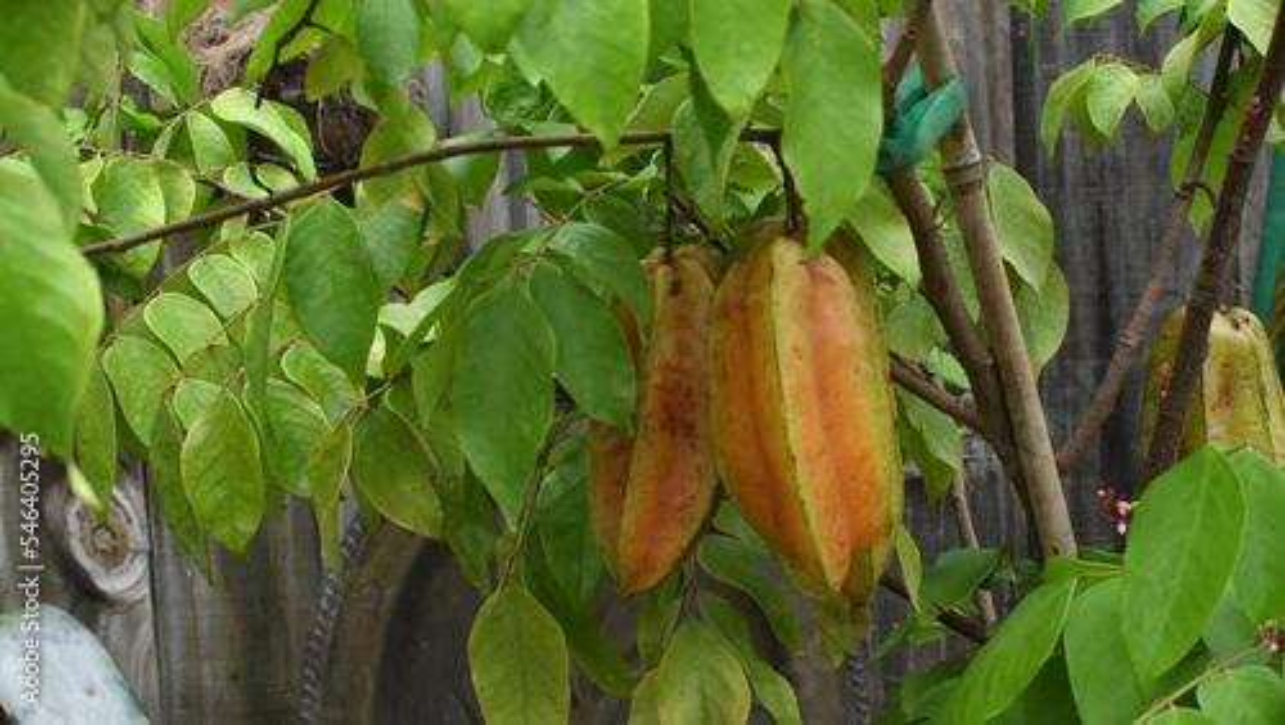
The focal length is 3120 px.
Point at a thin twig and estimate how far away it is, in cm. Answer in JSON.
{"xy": [384, 170], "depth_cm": 95.6}
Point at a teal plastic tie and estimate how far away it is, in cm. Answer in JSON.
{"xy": [921, 122], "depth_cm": 98.7}
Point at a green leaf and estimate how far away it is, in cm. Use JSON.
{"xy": [505, 392], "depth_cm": 92.4}
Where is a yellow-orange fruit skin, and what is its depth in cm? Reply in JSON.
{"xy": [808, 412], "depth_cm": 88.6}
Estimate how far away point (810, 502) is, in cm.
88.1
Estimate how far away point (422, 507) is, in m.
1.09
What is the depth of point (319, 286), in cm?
97.8
